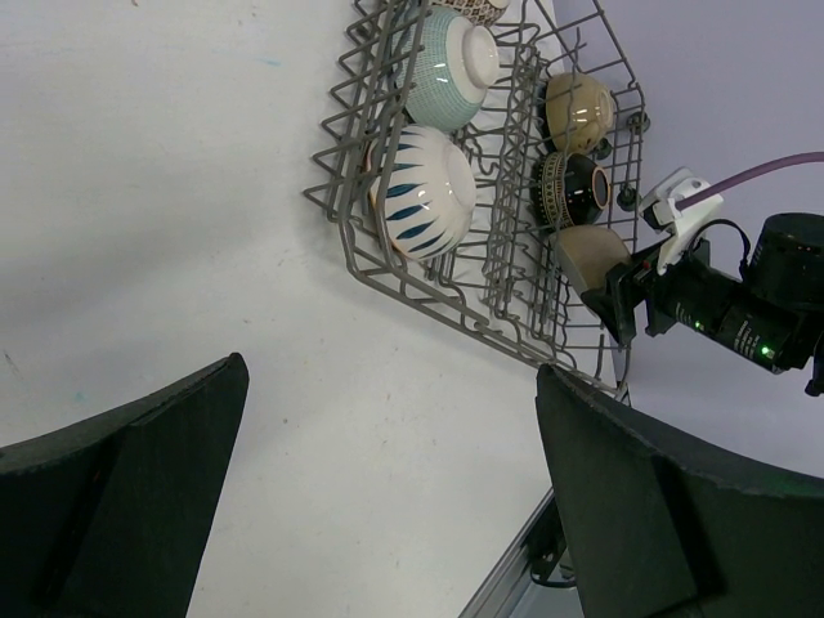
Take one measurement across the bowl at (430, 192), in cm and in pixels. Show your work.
True size ≈ 9.8 cm
Edge pixels: (416, 258), (445, 136)
Size in pixels = sqrt((445 - 416)^2 + (258 - 136)^2) = 125 px
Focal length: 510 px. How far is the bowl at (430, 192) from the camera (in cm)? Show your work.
Depth = focal length * true size / size in pixels = 510 * 9.8 / 125 = 40.0 cm
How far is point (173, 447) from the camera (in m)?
0.10
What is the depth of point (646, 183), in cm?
74.1
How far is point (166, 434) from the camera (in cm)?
10.1
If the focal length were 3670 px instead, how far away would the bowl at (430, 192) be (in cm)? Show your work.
Depth = focal length * true size / size in pixels = 3670 * 9.8 / 125 = 287.7 cm
